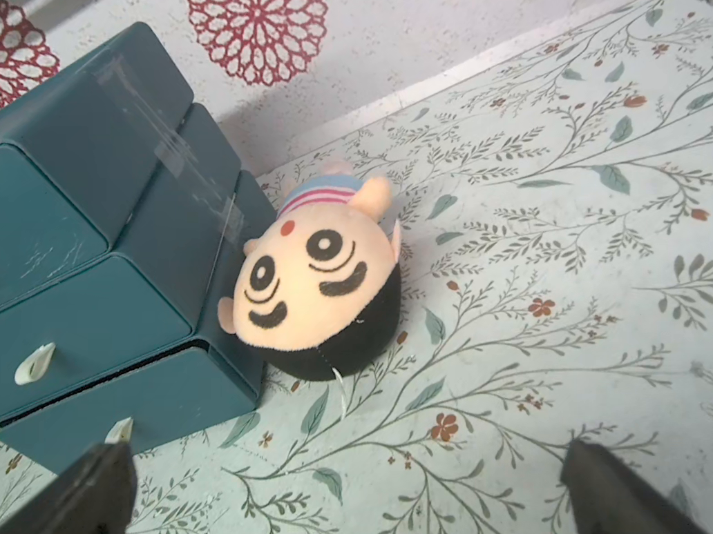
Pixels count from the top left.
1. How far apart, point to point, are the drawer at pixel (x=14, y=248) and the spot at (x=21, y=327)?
~2.5 inches
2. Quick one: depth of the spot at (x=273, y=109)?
~24.3 inches
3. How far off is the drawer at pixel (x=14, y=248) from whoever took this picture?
~10.0 inches
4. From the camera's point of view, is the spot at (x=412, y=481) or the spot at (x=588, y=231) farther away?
The spot at (x=588, y=231)
